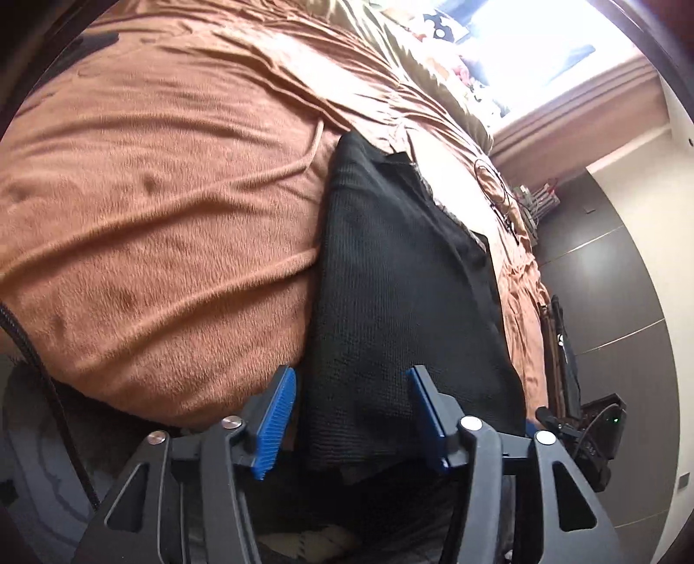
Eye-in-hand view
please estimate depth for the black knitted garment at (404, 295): I'd estimate 18.6 centimetres.
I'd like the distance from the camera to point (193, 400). Approximately 10.7 centimetres.
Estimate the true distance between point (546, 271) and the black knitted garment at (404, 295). Roughly 184.1 centimetres in a straight line.
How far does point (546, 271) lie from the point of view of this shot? 145.5 centimetres or so.
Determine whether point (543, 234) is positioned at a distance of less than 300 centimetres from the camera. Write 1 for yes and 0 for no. 1
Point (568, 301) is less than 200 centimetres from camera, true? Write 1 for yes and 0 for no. 1
